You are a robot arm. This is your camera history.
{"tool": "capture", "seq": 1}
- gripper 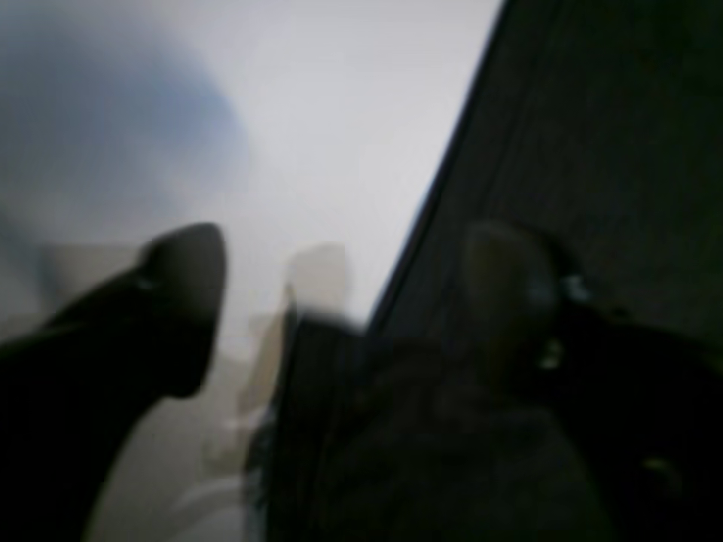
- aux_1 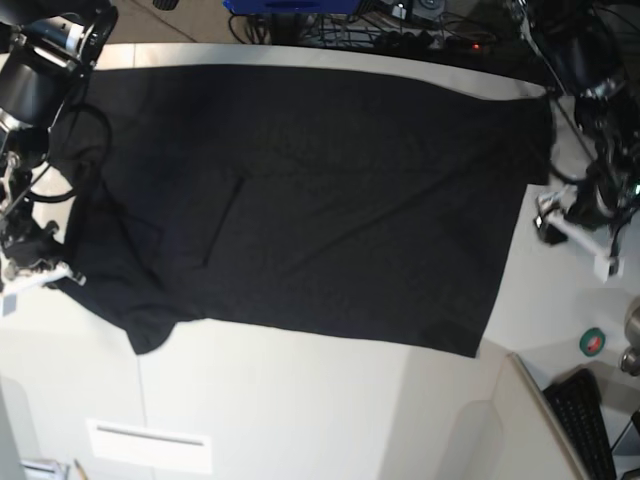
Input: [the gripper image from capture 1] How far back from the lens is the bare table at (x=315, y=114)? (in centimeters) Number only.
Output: 18.4
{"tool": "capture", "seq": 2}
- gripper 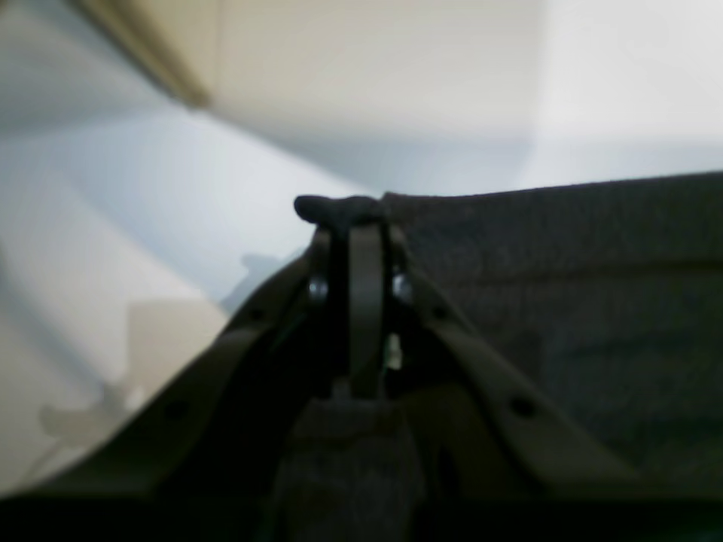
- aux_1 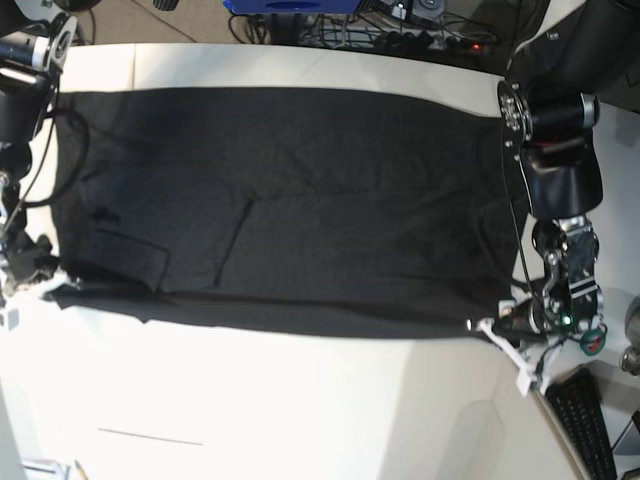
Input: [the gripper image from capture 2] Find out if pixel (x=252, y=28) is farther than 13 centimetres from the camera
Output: yes
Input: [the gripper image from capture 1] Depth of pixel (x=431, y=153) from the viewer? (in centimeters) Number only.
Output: 18.6
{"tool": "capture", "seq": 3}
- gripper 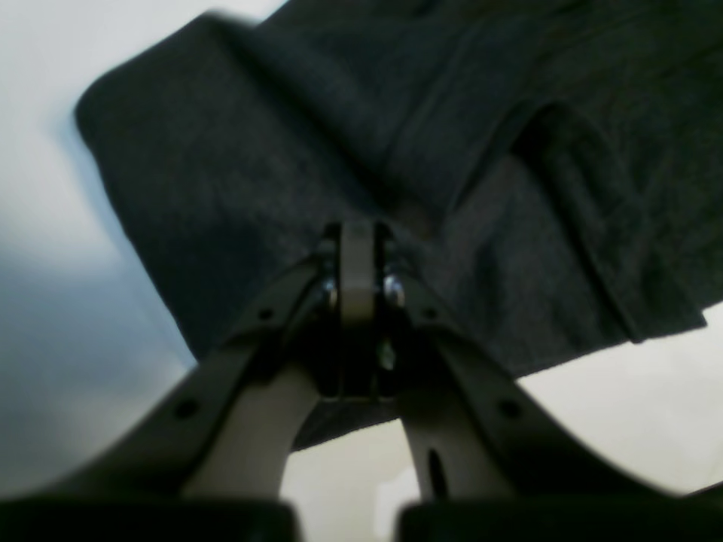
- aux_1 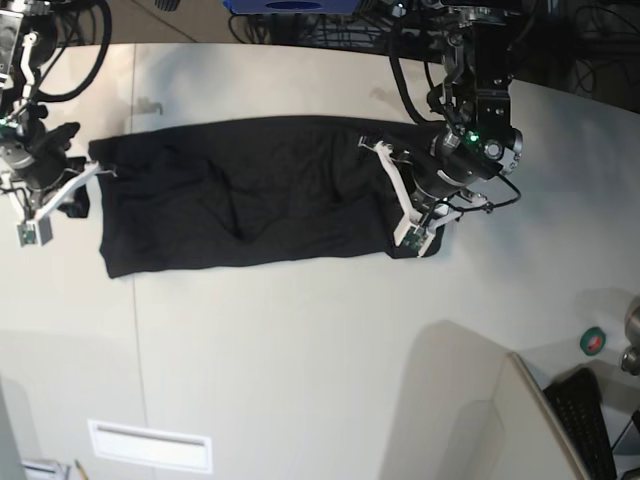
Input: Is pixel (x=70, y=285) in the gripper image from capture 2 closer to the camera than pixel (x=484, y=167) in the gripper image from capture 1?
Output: no
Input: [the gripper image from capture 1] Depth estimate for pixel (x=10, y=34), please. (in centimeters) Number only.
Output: 18.1
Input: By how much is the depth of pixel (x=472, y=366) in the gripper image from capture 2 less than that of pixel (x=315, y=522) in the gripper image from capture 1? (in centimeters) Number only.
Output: 13.0
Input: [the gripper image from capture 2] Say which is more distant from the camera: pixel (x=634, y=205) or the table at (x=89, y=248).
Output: table at (x=89, y=248)
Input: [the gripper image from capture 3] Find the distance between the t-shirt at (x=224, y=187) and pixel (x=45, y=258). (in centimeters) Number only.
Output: 9.0
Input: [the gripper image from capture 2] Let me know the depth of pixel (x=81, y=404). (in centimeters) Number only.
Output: 21.6
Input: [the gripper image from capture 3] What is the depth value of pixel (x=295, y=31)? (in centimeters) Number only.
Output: 17.3
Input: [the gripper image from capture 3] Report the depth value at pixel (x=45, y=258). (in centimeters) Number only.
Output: 18.2
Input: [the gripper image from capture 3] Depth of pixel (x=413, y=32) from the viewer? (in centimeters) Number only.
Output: 17.9
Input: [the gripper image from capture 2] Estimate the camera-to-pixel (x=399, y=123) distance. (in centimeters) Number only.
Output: 20.5
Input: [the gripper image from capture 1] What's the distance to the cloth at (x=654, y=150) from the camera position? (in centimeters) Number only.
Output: 19.5
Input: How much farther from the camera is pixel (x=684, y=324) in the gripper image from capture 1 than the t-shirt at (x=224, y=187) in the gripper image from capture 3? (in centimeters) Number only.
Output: 2.9
